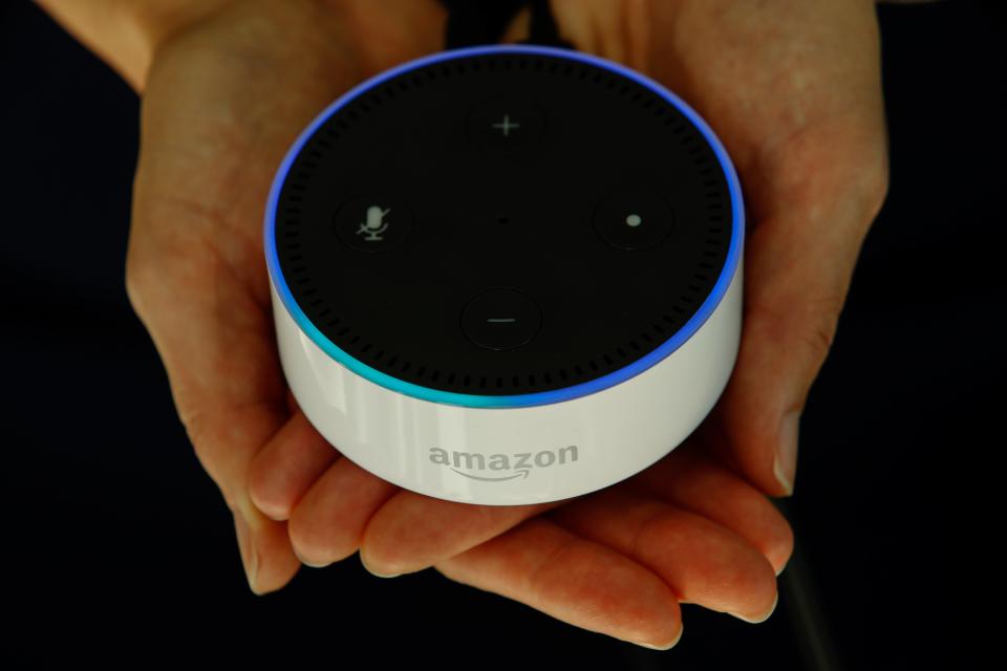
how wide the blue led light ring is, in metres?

0.083 m

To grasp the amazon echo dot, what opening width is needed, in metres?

0.084 m

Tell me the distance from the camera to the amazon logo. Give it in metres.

0.348 m

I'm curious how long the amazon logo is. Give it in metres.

0.025 m

